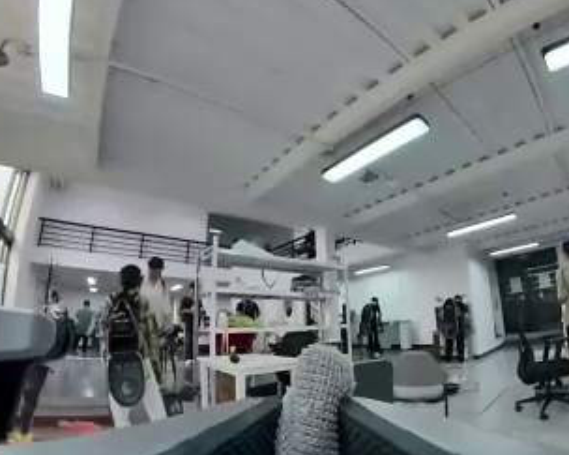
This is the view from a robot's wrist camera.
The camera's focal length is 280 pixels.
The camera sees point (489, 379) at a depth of 3.13m.
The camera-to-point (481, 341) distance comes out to 4.32m.
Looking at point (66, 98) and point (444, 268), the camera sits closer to point (66, 98).
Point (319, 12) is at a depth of 1.65m.
